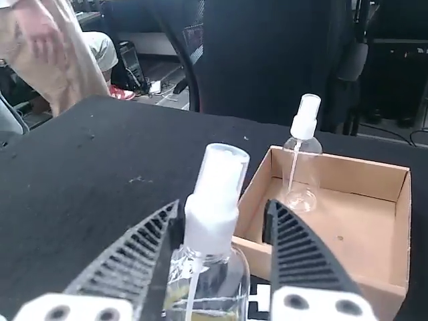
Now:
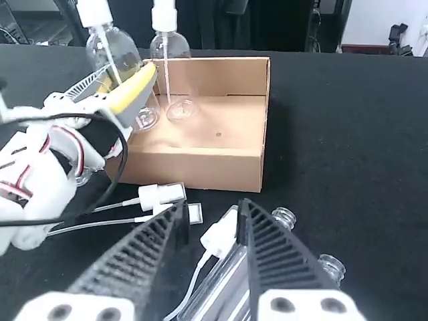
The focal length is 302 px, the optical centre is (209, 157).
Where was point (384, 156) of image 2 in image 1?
out of view
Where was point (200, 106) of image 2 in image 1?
[320, 200]
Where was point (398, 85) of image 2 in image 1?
out of view
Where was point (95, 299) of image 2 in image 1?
on the gripper
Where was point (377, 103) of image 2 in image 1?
out of view
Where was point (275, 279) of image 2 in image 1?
on the gripper
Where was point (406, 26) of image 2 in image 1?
out of view
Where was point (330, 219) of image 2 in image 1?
out of view
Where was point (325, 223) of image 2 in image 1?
out of view
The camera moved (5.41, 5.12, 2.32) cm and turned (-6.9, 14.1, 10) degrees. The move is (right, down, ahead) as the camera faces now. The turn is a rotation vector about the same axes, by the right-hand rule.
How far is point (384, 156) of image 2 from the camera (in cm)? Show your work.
Same point in image 1: out of view, so can't triangulate
Estimated depth: about 28.8 cm
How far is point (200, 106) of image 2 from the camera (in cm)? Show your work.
Same point in image 1: (320, 200)
Lens distortion: small
Corrected for the turn = (320, 200) rotated by (6.9, -14.1, -10) degrees = (243, 150)
Shift in y = 150 - 106 = 44 px
Pixels from centre = 150 - 157 = -7 px
Depth = (focal length * move down - pixels from centre * move ahead) / shift = (302 * 5.12 - (-7) * 2.32) / 44 = (1546.24 - (-16.24)) / 44 = 1562.48 / 44 = 35.5 cm
